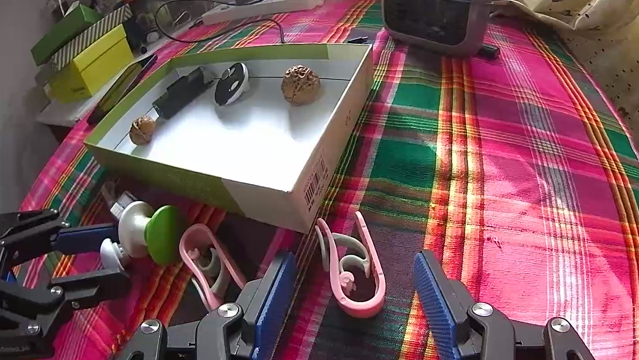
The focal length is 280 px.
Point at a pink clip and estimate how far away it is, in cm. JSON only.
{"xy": [340, 277], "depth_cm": 11.4}
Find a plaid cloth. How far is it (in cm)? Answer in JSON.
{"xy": [506, 167], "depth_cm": 15.7}
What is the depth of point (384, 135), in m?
0.181
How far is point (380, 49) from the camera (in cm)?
27.0
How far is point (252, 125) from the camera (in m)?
0.199
